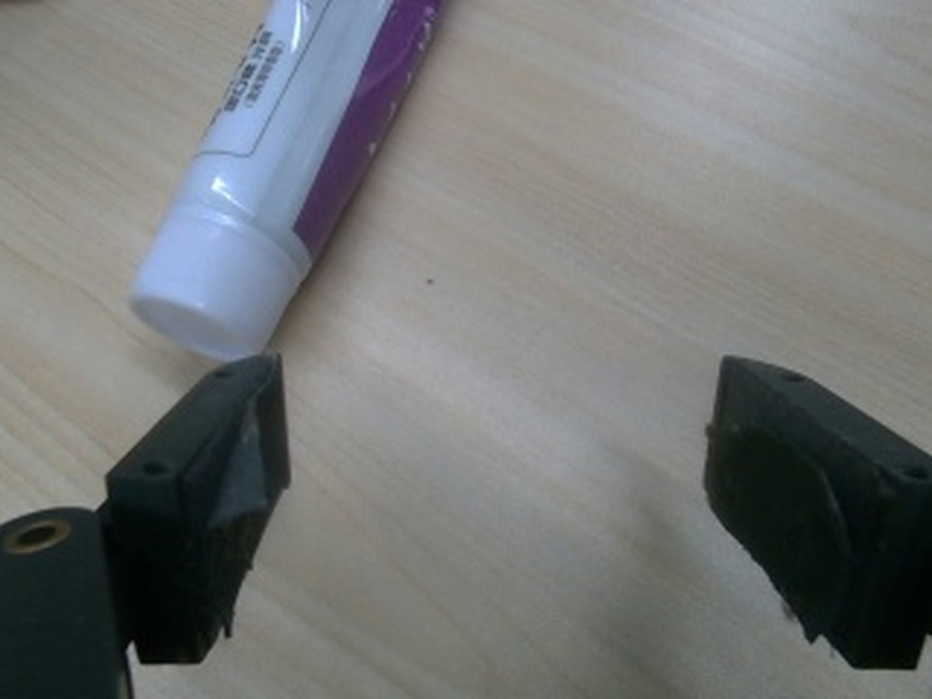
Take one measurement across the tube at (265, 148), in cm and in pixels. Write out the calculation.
Physical size ≈ 3.2 cm
Edges: (211, 122), (352, 192)
Size in pixels = sqrt((352 - 211)^2 + (192 - 122)^2) = 157 px
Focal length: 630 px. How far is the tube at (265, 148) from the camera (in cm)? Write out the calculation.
Depth = focal length * physical size / size in pixels = 630 * 3.2 / 157 = 12.8 cm
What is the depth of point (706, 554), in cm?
11.8
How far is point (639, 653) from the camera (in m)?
0.112
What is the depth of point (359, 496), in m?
0.126
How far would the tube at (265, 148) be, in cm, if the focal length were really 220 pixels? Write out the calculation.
Depth = focal length * physical size / size in pixels = 220 * 3.2 / 157 = 4.5 cm
